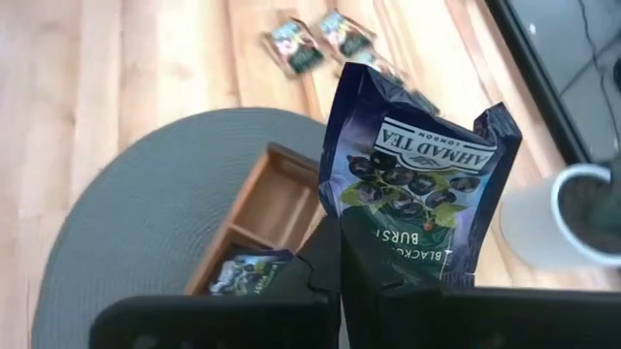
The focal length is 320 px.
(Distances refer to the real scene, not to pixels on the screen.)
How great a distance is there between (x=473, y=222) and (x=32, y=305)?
363 mm

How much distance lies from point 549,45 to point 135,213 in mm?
584

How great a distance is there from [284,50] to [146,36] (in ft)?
0.580

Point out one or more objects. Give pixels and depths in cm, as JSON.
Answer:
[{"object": "dark navy tea sachet", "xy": [417, 184], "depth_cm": 11.5}]

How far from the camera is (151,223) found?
315 mm

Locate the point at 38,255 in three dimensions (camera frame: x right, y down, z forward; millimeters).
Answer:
(-256, 75, 296)

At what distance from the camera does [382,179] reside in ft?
0.379

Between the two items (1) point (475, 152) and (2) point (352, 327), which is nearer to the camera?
(2) point (352, 327)

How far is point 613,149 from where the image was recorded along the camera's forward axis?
0.396 m

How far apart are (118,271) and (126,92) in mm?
204

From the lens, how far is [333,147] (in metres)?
0.116

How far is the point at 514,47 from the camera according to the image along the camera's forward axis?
0.444 metres

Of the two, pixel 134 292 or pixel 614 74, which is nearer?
pixel 134 292

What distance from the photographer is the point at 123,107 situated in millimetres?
358

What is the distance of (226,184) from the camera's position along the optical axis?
337 mm

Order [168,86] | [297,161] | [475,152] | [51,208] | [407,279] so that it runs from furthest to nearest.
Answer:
[168,86]
[51,208]
[297,161]
[475,152]
[407,279]

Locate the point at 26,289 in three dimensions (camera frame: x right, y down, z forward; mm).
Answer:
(-257, 103, 285)

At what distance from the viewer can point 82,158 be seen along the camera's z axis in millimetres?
333
